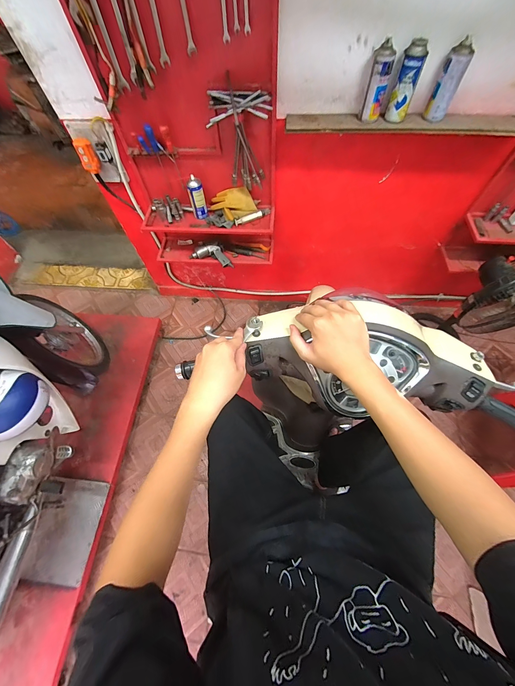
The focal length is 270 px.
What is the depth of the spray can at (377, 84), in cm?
81.8
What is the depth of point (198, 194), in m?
1.143
